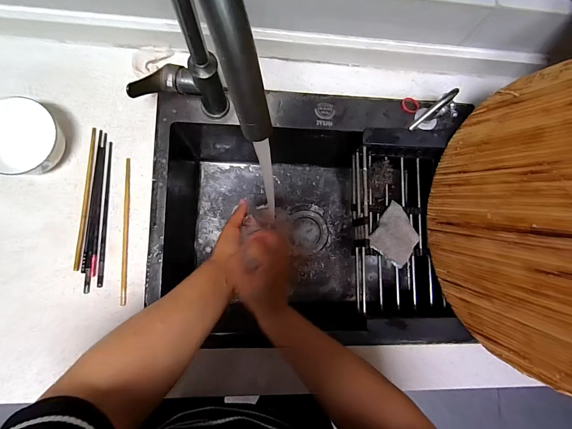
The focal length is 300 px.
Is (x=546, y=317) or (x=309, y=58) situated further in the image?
(x=309, y=58)

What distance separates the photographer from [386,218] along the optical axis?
24.42 inches

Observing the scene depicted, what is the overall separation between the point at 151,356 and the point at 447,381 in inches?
19.51

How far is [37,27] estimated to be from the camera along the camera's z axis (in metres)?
0.519

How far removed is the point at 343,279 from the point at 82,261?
20.79 inches

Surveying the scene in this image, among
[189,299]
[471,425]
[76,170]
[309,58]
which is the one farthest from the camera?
[471,425]

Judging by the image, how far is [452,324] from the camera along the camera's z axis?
542 millimetres

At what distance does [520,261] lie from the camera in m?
0.443

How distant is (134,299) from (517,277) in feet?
1.918

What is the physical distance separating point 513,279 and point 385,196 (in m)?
0.260

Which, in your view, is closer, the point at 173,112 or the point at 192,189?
the point at 173,112

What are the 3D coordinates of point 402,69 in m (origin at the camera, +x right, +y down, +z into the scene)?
(0.227, -0.284, 0.593)

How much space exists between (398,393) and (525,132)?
402 millimetres

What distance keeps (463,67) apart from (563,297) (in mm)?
432

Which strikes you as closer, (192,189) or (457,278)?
(457,278)

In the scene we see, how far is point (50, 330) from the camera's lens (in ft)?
1.517

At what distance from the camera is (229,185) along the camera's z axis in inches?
28.61

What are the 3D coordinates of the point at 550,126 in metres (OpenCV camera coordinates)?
(0.356, -0.118, 0.407)

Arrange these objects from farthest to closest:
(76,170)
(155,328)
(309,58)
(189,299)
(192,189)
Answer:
1. (192,189)
2. (309,58)
3. (76,170)
4. (189,299)
5. (155,328)

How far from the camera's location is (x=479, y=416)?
1.261 metres

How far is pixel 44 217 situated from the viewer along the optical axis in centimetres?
48.4

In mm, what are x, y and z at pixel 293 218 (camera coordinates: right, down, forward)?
(17, 10, 747)

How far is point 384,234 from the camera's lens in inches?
24.08
